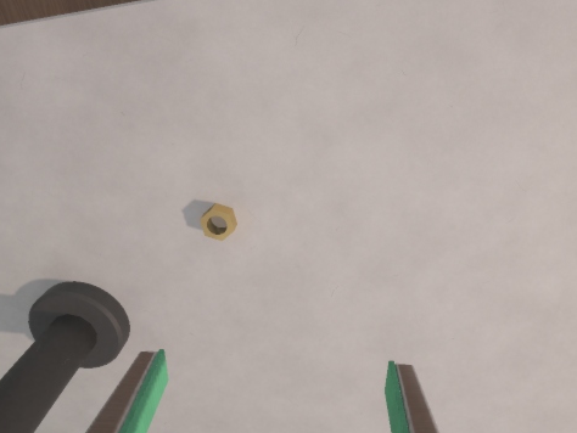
Would the nut at 212,228 remain out ahead of the end effector after it moves 10 centimetres forward?
Answer:
yes
Does the nut at 212,228 appear on the left or right relative to the tool tip? Tell me briefly.
Answer:
My answer: left.
The point at 502,331 within 50 centimetres of the fingers' ends?
Answer:
yes
How far left or right of the fingertips is the point at 244,148? (Unit: centimetres) Tell me briefly.
Answer:
Just about 4.6 centimetres to the left.
Does the hand's line of travel pass the point at 293,16 at a distance of 5 centimetres or less?
Answer:
no
Distance from the jaw tips to the point at 293,16 along the approach axis? (Unit: centimetres) Tell me briefly.
Answer:
Still 23.0 centimetres.
